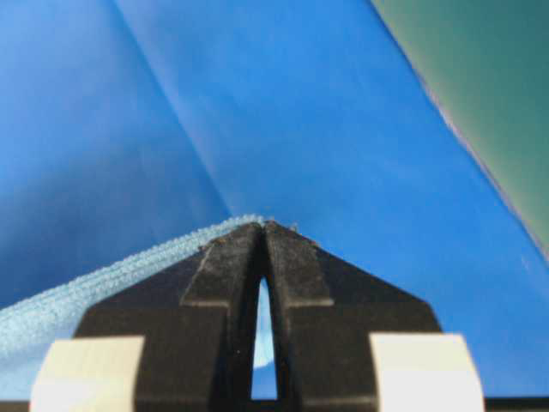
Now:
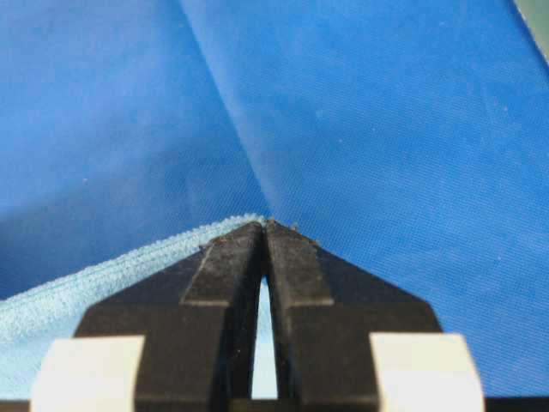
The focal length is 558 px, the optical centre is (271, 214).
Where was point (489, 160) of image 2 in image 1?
[352, 111]
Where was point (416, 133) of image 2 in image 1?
[296, 96]
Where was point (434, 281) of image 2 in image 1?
[316, 200]
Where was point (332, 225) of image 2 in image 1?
[237, 166]
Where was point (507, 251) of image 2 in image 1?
[369, 175]
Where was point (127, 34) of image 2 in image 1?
[71, 40]
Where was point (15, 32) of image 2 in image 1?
out of view
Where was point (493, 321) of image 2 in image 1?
[362, 225]
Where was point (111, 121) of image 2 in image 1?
[63, 103]
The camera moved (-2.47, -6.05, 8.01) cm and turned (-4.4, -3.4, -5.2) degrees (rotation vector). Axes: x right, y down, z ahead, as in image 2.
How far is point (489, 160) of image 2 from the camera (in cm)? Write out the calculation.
Match in image 1: (352, 111)
Lens distortion: small
Without the rotation = (352, 111) rotated by (4.4, 3.4, 5.2) degrees = (399, 74)
Disparity in x = 399 - 489 = -90 px
Pixels from centre = 399 - 271 = 128 px
Depth = (focal length × move right - pixels from centre × move ahead) / disparity = (558 × (-2.47) - 128 × 8.01) / (-90) = (-1378.26 - 1025.28) / (-90) = -2403.54 / (-90) = 26.7 cm
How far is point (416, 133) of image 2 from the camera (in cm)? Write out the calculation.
Match in image 1: (296, 96)
Lens distortion: small
Without the rotation = (296, 96) rotated by (4.4, 3.4, 5.2) degrees = (343, 54)
Disparity in y = 54 - 133 = -79 px
Pixels from centre = 54 - 214 = -160 px
Depth = (focal length × move down - pixels from centre × move ahead) / disparity = (558 × (-6.05) - (-160) × 8.01) / (-79) = (-3375.9 - (-1281.6)) / (-79) = -2094.3 / (-79) = 26.5 cm
